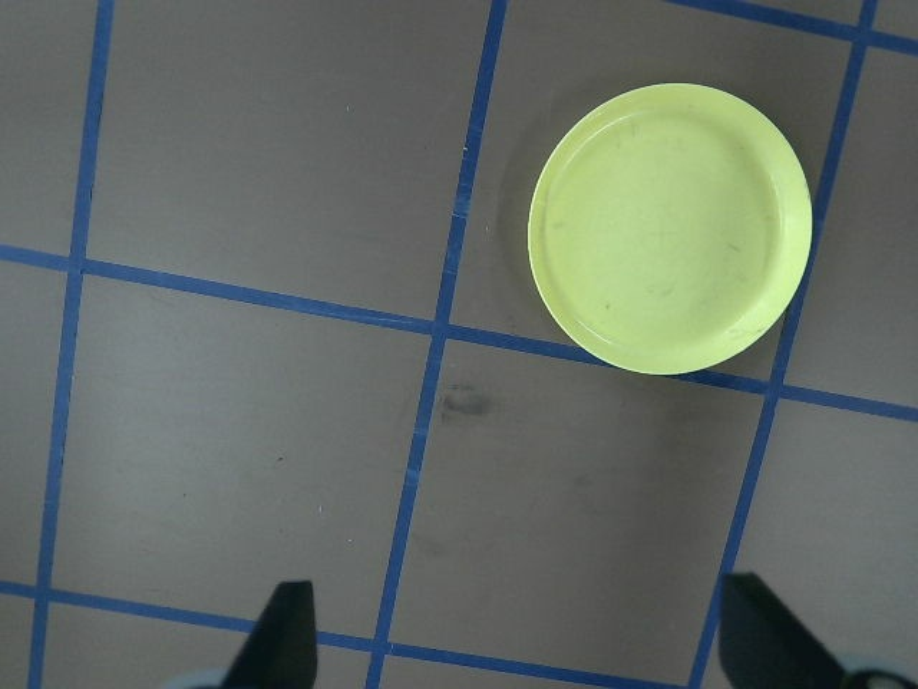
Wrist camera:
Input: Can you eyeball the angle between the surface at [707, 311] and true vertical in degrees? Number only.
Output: 87
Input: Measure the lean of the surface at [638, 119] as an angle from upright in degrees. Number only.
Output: 72
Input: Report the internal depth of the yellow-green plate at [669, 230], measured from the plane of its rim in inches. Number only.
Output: 0.5
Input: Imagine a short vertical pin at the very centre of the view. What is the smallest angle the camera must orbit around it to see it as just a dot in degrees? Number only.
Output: 9
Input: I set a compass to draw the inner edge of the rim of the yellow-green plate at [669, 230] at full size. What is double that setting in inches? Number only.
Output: 6.9
